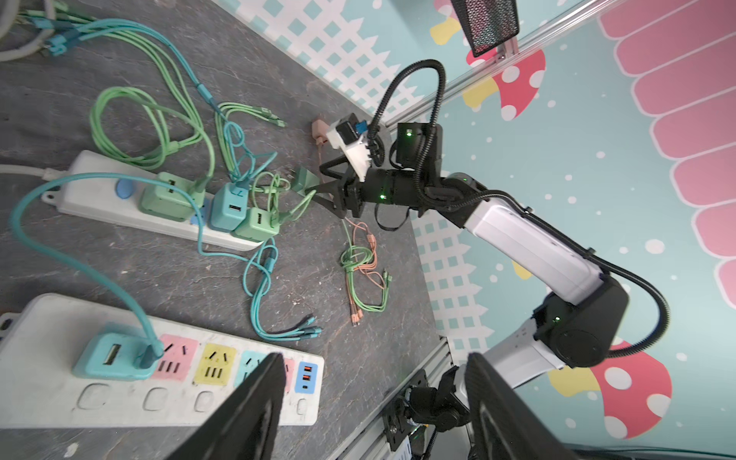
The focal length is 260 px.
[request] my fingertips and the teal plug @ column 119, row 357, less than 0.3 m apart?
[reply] Yep.
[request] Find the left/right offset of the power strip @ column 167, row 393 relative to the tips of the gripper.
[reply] Left 0.184 m.
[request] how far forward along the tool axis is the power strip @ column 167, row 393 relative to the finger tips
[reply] 0.084 m.
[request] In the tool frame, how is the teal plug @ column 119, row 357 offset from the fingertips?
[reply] Left 0.181 m; down 0.077 m; forward 0.066 m.
